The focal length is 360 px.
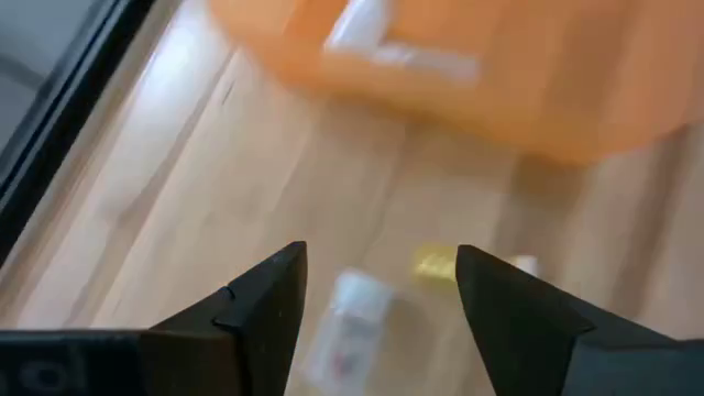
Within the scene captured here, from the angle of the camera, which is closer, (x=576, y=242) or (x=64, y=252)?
(x=576, y=242)

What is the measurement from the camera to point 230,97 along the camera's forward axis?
0.915ft

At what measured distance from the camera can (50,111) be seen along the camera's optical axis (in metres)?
0.296

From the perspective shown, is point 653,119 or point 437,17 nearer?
point 653,119

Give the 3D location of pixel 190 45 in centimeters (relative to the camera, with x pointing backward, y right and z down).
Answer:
(-29.8, -13.8, -13.1)

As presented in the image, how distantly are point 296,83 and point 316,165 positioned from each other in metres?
0.070

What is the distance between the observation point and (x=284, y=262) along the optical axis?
0.093 meters

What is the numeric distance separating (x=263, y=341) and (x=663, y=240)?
24.5cm

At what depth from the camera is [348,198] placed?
0.244m

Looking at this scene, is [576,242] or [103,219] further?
[103,219]

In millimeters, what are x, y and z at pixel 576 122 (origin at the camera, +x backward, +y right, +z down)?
(-232, 146, -51)

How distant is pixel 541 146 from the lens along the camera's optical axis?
23.1 centimetres

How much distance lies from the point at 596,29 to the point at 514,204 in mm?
140

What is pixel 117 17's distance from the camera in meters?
0.301

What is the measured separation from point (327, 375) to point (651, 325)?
0.626 ft

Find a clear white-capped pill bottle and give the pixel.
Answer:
[350,319]

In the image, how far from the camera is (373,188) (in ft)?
0.796

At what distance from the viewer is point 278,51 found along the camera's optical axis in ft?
0.746
